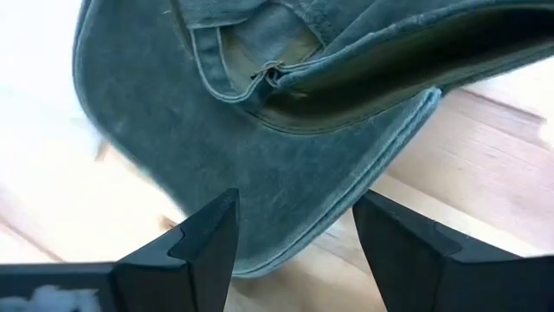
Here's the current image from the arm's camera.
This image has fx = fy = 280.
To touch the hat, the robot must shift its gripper 1.7cm to the left, 3.3cm up and 5.2cm forward.
